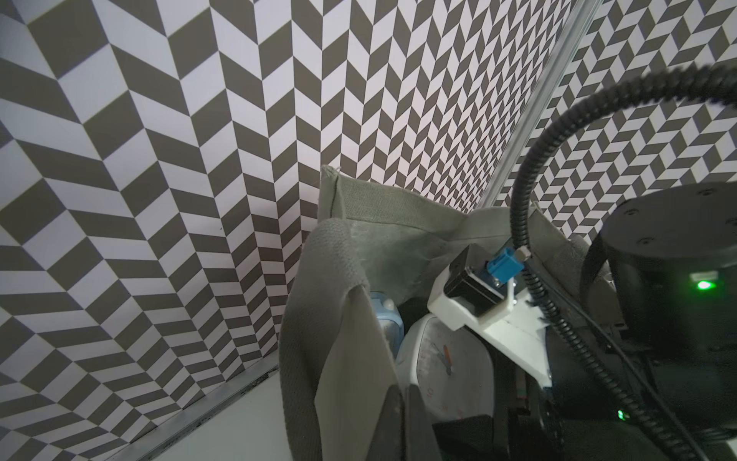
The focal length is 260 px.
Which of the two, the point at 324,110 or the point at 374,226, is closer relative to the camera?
the point at 374,226

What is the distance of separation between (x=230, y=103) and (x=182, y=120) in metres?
0.033

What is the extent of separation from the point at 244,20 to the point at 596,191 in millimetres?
662

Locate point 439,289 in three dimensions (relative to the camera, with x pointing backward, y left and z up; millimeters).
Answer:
(-159, -35, -28)

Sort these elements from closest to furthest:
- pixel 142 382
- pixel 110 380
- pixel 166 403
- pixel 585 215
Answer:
1. pixel 110 380
2. pixel 142 382
3. pixel 166 403
4. pixel 585 215

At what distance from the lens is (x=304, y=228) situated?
30.8cm

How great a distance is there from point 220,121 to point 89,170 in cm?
7.9

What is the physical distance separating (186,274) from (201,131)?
12.6 cm

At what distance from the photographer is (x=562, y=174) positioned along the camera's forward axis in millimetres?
578

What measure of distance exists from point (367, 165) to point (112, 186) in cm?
23.1

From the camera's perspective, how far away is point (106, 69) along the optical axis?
0.138 meters

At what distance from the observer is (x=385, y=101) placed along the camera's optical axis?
28.9cm

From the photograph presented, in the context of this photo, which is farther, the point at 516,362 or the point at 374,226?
the point at 374,226

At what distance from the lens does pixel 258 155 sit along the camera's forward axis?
0.727 feet

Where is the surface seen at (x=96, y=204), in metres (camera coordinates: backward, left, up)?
(-0.166, 0.184, 0.022)

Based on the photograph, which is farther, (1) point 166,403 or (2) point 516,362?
(1) point 166,403

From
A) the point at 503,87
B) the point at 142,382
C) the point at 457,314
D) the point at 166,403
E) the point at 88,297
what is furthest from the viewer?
the point at 503,87

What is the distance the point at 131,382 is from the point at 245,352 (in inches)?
4.68

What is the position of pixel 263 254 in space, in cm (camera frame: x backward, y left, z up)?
(-28.7, 13.2, -1.5)

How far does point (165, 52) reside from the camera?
149 millimetres

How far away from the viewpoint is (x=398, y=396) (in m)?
0.080

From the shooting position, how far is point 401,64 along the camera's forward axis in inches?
10.82

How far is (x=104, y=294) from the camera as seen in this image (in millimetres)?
197
